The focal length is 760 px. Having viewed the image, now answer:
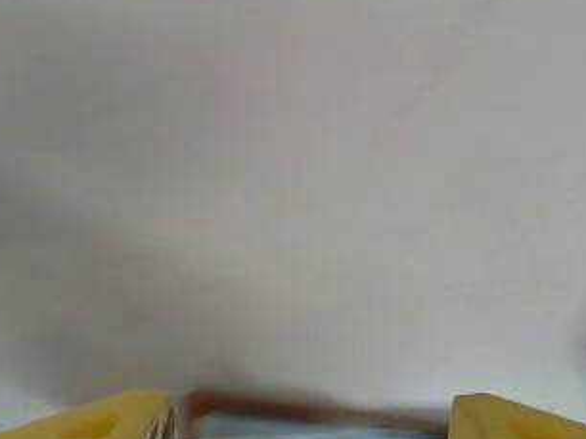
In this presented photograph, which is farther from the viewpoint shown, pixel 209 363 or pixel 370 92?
pixel 209 363

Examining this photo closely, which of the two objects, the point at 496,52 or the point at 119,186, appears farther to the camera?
the point at 119,186

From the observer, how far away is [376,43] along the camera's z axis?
241 millimetres

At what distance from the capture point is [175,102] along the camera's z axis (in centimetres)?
28.8

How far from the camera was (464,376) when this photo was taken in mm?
242

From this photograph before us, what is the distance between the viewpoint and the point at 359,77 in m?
0.25

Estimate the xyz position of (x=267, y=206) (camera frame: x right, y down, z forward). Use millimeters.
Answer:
(-9, -5, 273)

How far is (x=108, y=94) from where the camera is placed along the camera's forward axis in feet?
1.00

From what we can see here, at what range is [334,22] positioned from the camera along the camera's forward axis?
248 millimetres

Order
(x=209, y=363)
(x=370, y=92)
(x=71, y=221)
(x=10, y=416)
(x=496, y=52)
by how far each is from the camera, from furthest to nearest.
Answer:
(x=10, y=416) > (x=71, y=221) > (x=209, y=363) > (x=370, y=92) > (x=496, y=52)

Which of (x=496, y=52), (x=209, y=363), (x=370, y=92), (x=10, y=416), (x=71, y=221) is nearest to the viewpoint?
(x=496, y=52)

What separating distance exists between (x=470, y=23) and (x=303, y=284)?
0.11 m

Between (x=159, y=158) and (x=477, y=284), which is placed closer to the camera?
(x=477, y=284)

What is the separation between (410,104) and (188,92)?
0.298 ft

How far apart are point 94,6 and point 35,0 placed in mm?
36

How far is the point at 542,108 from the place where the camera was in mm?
217

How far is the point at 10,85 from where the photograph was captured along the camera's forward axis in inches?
13.25

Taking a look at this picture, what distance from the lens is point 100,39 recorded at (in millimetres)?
305

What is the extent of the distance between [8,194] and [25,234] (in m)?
0.02

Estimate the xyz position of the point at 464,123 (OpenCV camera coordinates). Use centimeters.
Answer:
(5.3, -3.0, 23.0)

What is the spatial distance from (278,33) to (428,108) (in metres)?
0.06

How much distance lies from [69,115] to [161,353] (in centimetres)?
10.7

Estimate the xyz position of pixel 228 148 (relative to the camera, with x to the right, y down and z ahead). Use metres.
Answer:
(-0.024, -0.027, 0.278)
